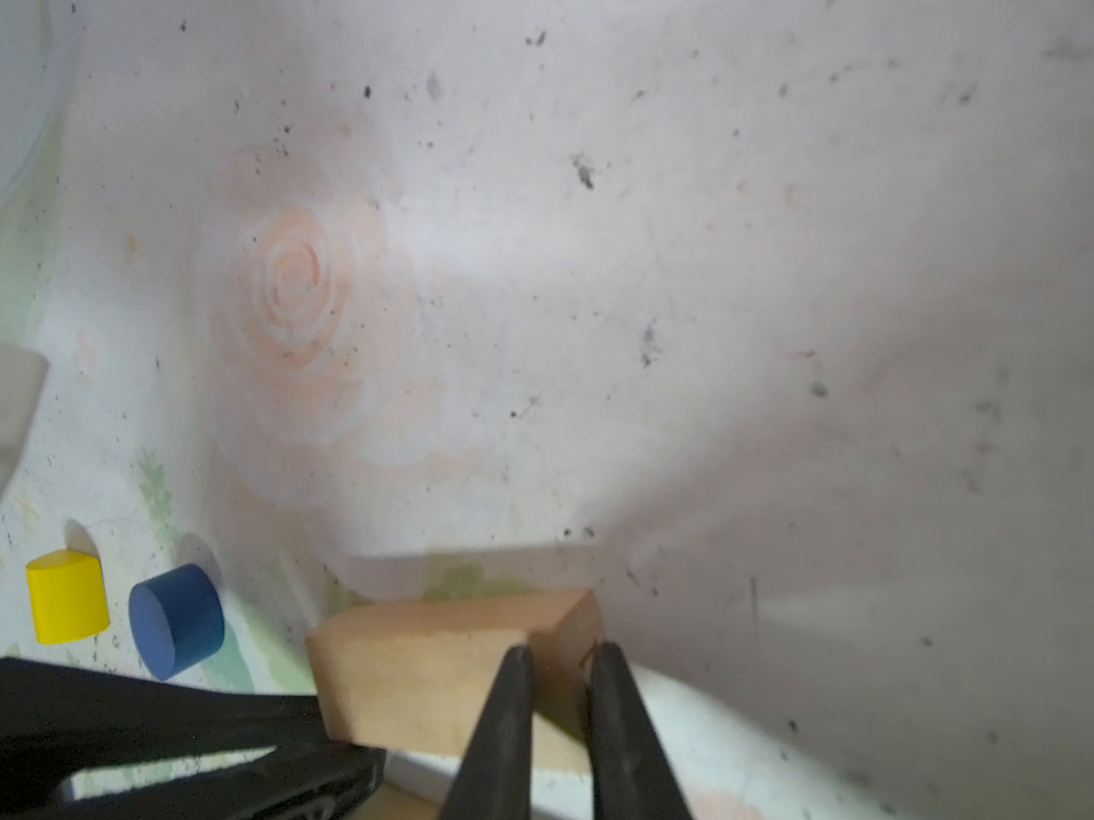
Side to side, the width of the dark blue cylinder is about 3.0 cm.
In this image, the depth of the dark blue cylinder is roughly 17.0 cm.
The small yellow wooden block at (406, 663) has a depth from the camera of 11.3 cm.
